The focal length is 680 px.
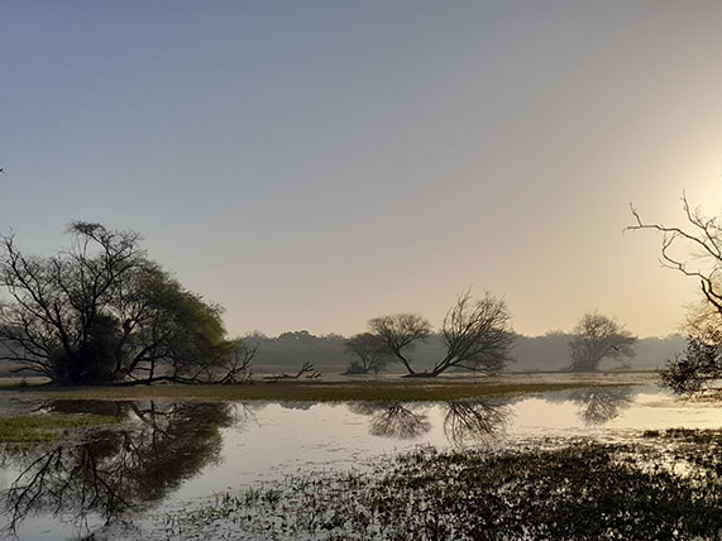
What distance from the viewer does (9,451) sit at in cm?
2263

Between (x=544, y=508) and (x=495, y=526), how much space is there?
174 cm

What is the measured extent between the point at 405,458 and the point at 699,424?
1778 centimetres

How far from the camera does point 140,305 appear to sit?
79.9 metres

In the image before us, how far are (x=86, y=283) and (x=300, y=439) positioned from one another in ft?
189

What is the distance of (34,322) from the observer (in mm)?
77206

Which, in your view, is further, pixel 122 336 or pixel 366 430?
pixel 122 336

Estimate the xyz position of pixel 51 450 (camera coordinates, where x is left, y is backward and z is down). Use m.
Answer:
(10.26, -22.88, 5.98)

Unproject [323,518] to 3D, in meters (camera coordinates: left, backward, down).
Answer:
(0.70, -12.66, 4.63)

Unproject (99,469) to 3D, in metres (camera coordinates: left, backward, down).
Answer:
(7.25, -19.09, 5.53)

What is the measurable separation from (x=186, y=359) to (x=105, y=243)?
16162mm

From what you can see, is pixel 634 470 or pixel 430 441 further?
pixel 430 441

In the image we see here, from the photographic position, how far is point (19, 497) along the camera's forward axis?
1564 centimetres

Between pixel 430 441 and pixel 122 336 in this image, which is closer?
pixel 430 441

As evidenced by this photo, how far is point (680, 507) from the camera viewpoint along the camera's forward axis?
12.8m

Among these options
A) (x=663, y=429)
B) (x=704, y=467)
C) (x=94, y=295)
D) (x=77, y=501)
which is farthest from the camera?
(x=94, y=295)

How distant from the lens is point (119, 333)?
3053 inches

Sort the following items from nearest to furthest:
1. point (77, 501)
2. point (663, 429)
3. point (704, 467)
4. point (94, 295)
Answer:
1. point (77, 501)
2. point (704, 467)
3. point (663, 429)
4. point (94, 295)

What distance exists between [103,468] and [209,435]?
8581mm

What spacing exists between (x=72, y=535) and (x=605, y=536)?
9.18 metres

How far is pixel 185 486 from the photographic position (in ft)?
54.3

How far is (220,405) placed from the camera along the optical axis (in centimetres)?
4600

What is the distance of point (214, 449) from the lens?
922 inches
